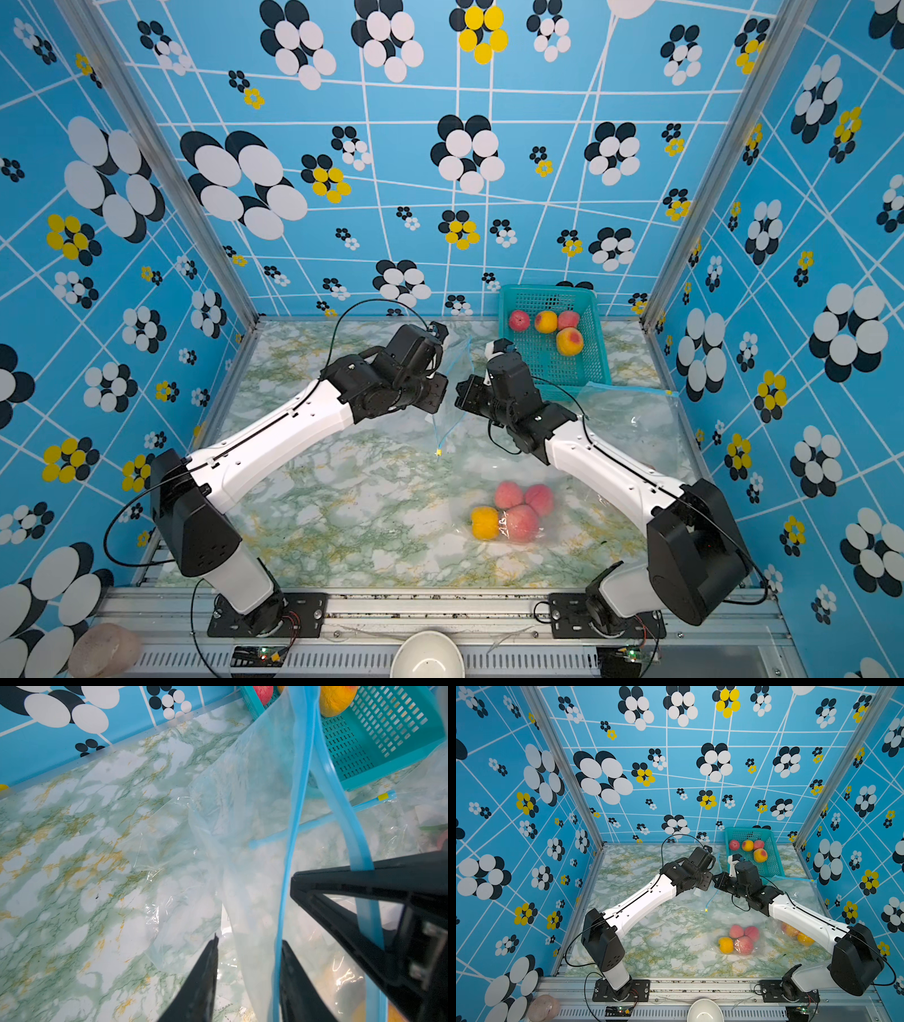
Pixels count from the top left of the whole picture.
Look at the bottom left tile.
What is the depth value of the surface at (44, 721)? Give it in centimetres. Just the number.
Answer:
35.7
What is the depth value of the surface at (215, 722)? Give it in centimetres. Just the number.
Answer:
40.1
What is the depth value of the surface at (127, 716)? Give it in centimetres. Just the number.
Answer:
39.5
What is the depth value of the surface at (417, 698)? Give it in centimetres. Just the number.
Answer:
25.7
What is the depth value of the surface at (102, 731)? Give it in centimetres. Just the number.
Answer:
40.2
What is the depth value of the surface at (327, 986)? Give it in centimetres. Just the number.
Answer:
27.9
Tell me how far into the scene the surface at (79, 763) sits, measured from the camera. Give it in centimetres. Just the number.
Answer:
41.1
